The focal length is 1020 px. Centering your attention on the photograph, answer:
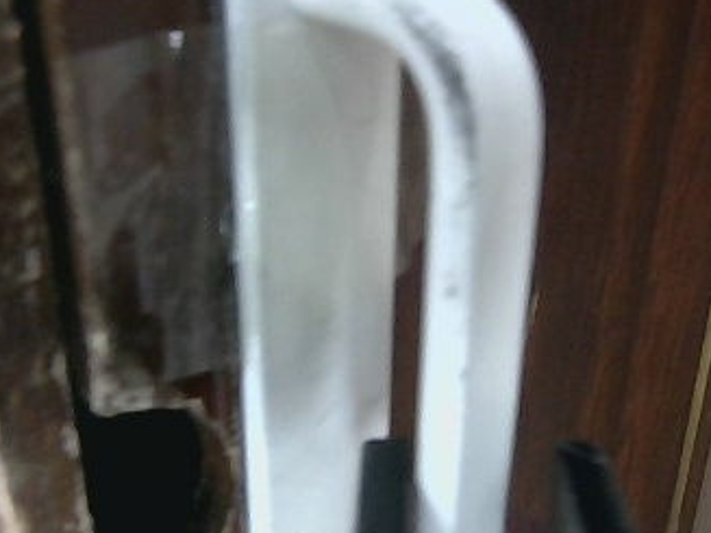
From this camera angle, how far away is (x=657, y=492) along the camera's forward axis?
28.4cm

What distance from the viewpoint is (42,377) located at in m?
0.13

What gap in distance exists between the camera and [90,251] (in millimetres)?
127

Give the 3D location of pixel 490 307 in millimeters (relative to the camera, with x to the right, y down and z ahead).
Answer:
(17, 5, 127)

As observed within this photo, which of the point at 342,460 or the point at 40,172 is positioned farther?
the point at 342,460

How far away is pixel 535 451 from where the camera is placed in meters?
0.23

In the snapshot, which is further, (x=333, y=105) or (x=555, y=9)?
(x=555, y=9)

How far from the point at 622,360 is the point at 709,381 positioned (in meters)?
0.05

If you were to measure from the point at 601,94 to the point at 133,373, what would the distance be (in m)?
0.11

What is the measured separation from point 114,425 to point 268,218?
0.118 feet

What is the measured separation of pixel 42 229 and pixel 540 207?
10.3cm

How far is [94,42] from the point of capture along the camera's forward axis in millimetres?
118

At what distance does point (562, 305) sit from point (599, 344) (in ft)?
0.08

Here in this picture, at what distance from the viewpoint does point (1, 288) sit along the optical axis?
0.12m

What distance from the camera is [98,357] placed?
0.441ft

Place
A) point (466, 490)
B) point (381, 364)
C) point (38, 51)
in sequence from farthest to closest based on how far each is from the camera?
point (381, 364) > point (466, 490) > point (38, 51)

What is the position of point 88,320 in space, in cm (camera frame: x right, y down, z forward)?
(-3.4, 0.7, 13.1)

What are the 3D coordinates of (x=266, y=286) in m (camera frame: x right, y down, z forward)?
(-0.012, 0.003, 0.142)

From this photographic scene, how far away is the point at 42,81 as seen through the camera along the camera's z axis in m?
0.12

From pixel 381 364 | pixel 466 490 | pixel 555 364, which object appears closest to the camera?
pixel 466 490

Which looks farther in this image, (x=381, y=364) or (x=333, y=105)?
(x=381, y=364)

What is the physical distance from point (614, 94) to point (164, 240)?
10.3 centimetres

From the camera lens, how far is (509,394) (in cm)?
13.5
